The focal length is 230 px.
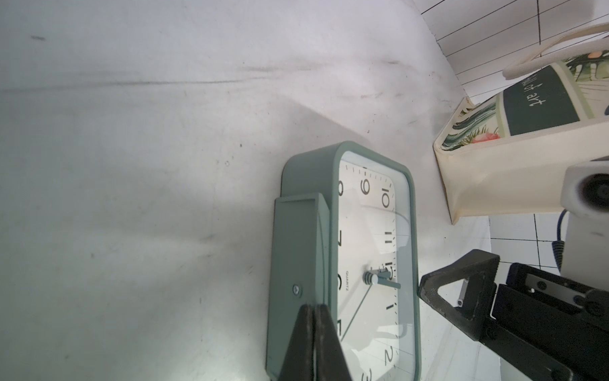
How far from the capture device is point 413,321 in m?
0.161

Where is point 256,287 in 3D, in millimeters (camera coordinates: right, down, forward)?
(-25, 48, 120)

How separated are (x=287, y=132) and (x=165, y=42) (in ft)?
0.231

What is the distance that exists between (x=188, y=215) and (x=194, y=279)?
26 mm

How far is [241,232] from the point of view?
0.116 meters

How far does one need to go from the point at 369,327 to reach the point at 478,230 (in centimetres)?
52.2

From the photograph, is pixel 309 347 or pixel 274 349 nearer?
pixel 309 347

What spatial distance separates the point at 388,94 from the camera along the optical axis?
0.792 feet

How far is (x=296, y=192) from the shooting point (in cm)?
12.3

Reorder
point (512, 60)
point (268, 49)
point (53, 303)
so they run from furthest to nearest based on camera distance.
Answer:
point (512, 60), point (268, 49), point (53, 303)

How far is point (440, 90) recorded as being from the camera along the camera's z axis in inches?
15.13

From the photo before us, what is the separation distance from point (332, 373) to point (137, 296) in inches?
2.91

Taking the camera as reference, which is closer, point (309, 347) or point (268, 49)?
point (309, 347)

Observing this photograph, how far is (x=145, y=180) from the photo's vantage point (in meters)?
0.089

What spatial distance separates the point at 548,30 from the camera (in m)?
0.393

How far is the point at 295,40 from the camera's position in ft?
0.494

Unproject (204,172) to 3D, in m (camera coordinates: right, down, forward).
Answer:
(-0.046, -0.008, 0.105)

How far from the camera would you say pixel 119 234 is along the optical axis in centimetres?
8.3

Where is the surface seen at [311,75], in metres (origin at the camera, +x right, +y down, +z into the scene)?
(0.006, -0.077, 0.159)

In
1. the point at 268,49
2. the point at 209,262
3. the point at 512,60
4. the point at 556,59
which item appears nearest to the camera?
the point at 209,262

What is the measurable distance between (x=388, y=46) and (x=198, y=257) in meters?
0.274

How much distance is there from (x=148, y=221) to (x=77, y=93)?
0.046m

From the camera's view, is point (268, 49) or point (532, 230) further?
point (532, 230)
